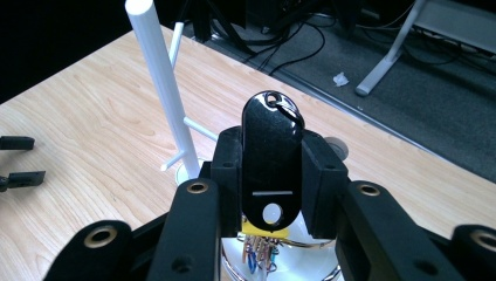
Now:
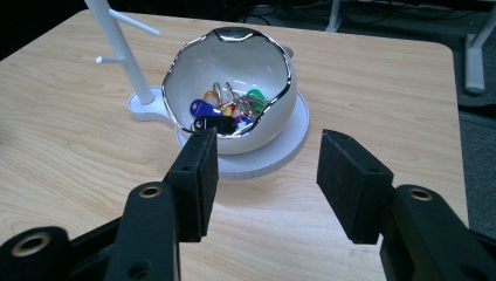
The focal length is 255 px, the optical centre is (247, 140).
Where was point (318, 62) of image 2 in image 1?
[372, 175]
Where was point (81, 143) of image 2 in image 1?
[125, 202]
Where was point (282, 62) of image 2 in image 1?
hidden
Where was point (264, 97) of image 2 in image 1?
hidden
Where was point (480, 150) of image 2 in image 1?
out of view
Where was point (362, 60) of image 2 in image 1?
[418, 187]
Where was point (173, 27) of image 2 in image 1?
[233, 75]
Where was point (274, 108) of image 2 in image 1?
out of view
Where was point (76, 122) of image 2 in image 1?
[124, 173]
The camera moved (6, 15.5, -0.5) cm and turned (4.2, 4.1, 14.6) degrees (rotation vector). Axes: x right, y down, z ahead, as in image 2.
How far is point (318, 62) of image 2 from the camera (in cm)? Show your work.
Match in image 1: (372, 175)
Lens distortion: small
Corrected for the turn = (372, 175) rotated by (-4.2, -4.1, -14.6) degrees = (358, 163)
Shift in y = 163 − 62 = 101 px
Pixels from centre = 163 − 140 = 23 px
Depth = (focal length × move down − pixels from centre × move ahead) / shift = (255 × 15.5 − 23 × (-0.5)) / 101 = (3952.5 − (-11.5)) / 101 = 3964 / 101 = 39.2 cm
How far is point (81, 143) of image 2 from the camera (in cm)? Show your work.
Match in image 1: (125, 202)
Lens distortion: small
Corrected for the turn = (125, 202) rotated by (-4.2, -4.1, -14.6) degrees = (122, 258)
Shift in y = 258 − 143 = 115 px
Pixels from centre = 258 − 140 = 118 px
Depth = (focal length × move down − pixels from centre × move ahead) / shift = (255 × 15.5 − 118 × (-0.5)) / 115 = (3952.5 − (-59)) / 115 = 4011.5 / 115 = 34.9 cm
